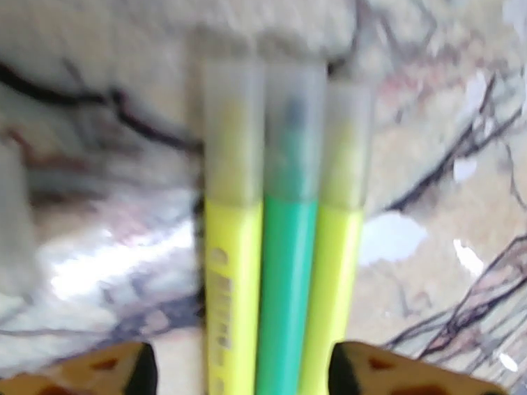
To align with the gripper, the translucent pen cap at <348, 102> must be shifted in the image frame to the left.
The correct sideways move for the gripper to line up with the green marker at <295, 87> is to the right.
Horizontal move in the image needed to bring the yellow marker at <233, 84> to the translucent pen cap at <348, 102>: right.
